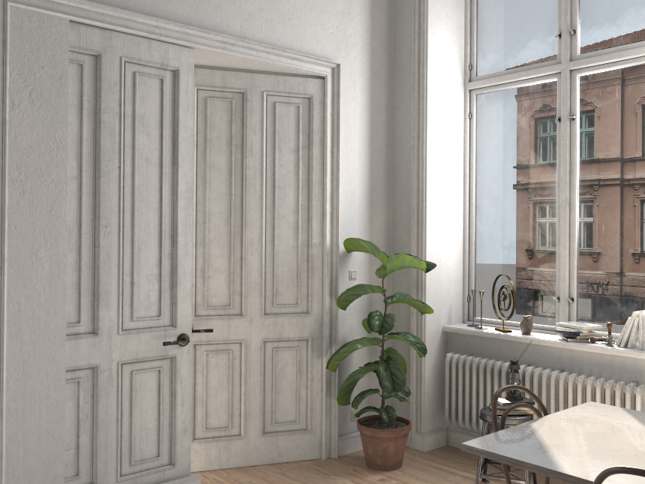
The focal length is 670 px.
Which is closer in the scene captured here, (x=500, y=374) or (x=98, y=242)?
(x=98, y=242)

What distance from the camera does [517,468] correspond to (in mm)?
4710

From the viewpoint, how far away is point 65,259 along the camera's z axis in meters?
3.69

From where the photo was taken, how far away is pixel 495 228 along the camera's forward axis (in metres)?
5.21

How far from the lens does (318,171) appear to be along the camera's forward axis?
489 cm

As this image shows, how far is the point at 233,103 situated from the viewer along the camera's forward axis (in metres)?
4.71

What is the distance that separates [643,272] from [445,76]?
82.5 inches

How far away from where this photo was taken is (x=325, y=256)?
16.1 feet

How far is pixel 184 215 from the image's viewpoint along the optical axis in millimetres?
4179

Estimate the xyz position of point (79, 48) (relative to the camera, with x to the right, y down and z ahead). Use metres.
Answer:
(-1.35, -1.08, 3.74)

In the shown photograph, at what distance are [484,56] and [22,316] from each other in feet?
12.6

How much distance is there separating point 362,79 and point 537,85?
1318 mm

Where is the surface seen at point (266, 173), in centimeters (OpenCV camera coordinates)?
(-40, -49, 479)

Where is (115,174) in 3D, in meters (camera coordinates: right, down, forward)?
(-1.20, -0.39, 3.88)

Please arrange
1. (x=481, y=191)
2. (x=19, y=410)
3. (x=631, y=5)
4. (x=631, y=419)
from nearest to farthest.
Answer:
1. (x=631, y=419)
2. (x=19, y=410)
3. (x=631, y=5)
4. (x=481, y=191)

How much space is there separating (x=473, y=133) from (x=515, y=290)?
130 cm

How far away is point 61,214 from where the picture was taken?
3.67m

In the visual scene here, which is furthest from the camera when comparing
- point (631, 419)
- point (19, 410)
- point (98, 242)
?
point (98, 242)

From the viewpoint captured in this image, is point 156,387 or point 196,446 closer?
point 156,387

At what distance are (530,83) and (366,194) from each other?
149 centimetres

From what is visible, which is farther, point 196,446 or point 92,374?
point 196,446

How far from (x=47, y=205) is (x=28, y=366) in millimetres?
857

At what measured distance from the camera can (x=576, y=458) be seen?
257cm
